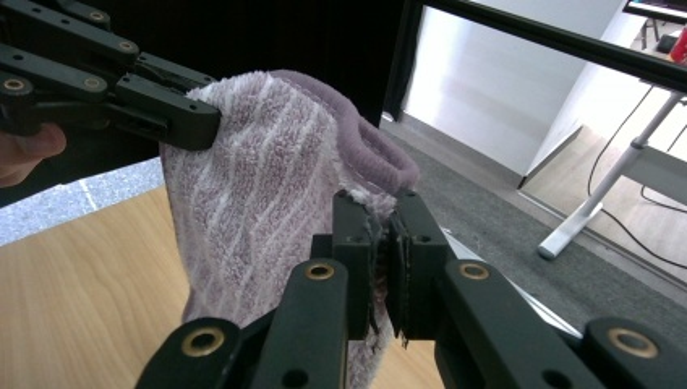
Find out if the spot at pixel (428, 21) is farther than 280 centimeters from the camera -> No.
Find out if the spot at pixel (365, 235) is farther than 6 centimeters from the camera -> Yes.
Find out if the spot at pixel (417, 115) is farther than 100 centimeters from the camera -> Yes.
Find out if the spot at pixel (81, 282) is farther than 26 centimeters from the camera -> Yes.
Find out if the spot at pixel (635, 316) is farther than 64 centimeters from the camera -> Yes.
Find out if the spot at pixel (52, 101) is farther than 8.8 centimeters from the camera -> Yes.
